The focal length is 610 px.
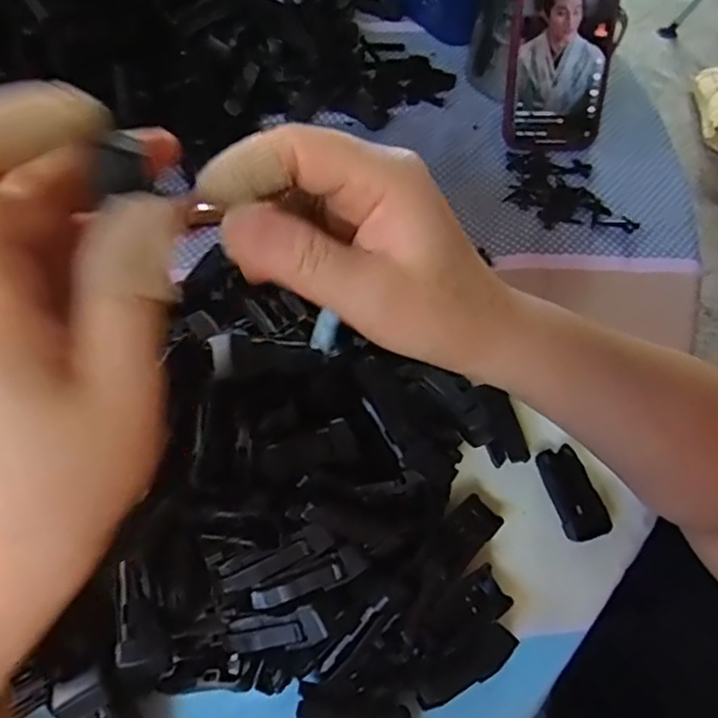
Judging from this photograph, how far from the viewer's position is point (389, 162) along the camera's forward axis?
0.641 ft

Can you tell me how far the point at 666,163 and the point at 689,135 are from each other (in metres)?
1.556

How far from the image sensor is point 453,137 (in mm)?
479

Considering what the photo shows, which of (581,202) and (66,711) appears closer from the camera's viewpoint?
(66,711)

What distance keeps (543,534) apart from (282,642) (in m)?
0.140

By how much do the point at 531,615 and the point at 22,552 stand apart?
222 millimetres

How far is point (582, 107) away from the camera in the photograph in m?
0.466

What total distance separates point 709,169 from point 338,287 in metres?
1.885

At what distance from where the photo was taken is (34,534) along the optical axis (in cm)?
15.7

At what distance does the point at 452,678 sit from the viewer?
261 millimetres

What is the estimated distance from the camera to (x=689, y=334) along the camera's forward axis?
0.385 metres

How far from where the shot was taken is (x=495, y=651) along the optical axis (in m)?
0.264

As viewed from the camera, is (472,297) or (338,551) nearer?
(472,297)

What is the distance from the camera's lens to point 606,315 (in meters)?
0.387

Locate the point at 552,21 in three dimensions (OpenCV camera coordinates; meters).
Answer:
(0.143, -0.249, 0.434)

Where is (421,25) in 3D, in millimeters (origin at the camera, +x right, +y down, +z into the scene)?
(61, -325, 578)

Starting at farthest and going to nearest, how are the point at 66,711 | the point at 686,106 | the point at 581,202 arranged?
the point at 686,106
the point at 581,202
the point at 66,711

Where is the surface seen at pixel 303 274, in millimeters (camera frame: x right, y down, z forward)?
(-17, -26, 185)

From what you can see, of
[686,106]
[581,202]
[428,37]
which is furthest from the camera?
[686,106]

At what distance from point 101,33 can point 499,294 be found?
0.329 meters

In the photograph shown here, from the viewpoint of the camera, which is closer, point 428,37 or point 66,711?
point 66,711

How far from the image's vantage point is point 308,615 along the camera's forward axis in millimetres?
230

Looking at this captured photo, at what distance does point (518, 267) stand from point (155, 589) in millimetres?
277
